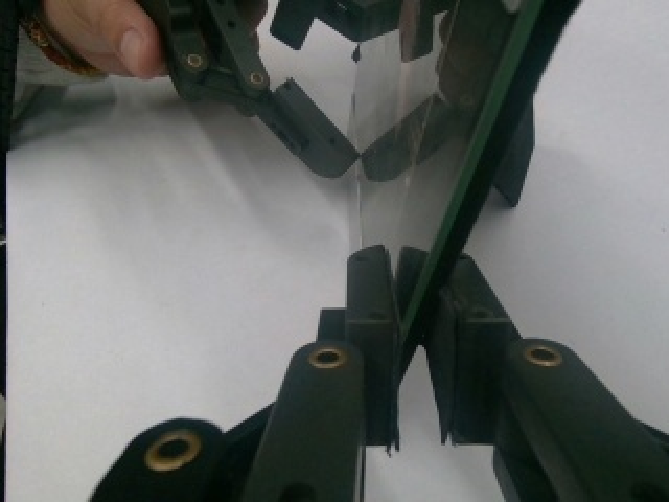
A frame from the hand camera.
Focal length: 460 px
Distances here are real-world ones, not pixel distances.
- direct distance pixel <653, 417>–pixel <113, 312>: 0.203 m.
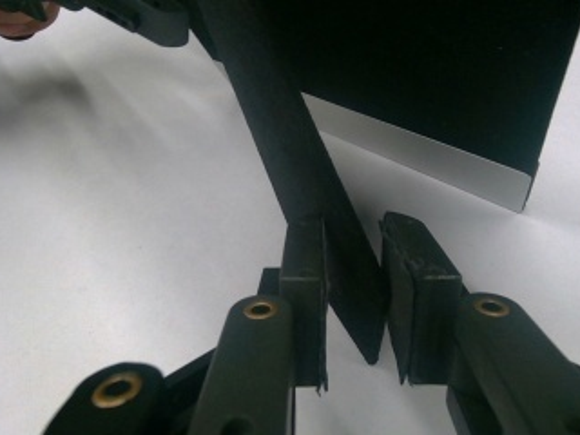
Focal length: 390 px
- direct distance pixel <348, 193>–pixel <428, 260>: 0.091 m.
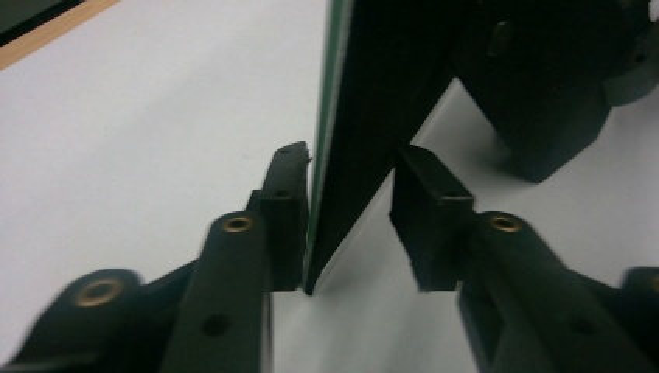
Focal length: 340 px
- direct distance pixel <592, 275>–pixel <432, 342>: 0.069 m.
